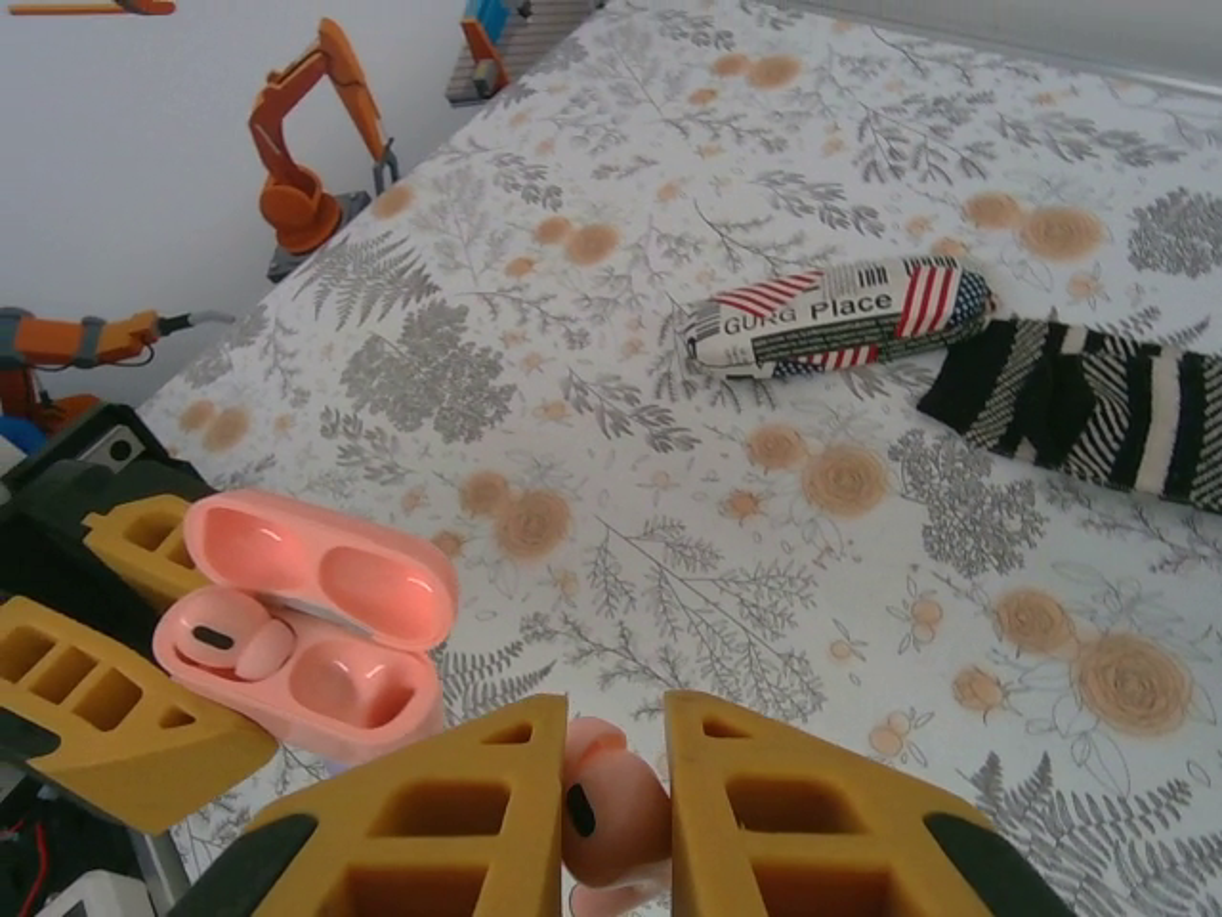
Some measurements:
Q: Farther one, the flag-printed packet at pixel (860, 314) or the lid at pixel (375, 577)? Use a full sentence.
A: Seen from the camera, of the flag-printed packet at pixel (860, 314) and the lid at pixel (375, 577) the further one is the flag-printed packet.
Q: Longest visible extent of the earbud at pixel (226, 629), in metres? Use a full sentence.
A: The longest side of the earbud at pixel (226, 629) is approximately 0.024 metres.
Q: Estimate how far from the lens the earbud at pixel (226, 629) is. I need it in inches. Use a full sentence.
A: From where the picture was taken, the earbud at pixel (226, 629) is about 5.7 inches away.
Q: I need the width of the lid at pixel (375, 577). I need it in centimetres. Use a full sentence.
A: The lid at pixel (375, 577) is roughly 2.1 centimetres across.
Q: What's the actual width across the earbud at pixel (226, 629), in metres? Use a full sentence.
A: From the image, the width of the earbud at pixel (226, 629) is estimated at 0.015 metres.
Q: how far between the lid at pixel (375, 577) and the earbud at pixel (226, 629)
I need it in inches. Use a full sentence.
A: The distance of the lid at pixel (375, 577) from the earbud at pixel (226, 629) is about 1.2 inches.
